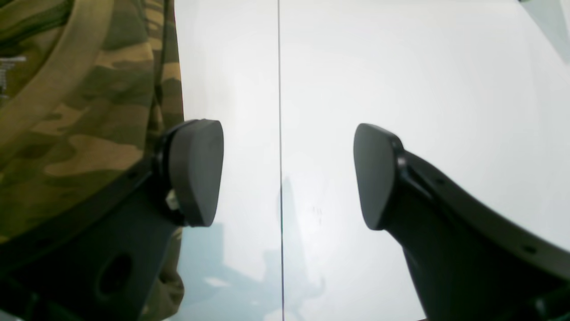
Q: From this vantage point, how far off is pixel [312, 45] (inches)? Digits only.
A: 8.5
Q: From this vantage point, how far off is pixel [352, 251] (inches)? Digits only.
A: 9.1
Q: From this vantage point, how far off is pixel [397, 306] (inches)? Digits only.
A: 9.9
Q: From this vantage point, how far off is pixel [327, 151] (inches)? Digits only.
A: 8.7
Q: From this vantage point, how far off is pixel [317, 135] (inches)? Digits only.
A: 8.6
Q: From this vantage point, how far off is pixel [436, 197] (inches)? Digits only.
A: 2.5
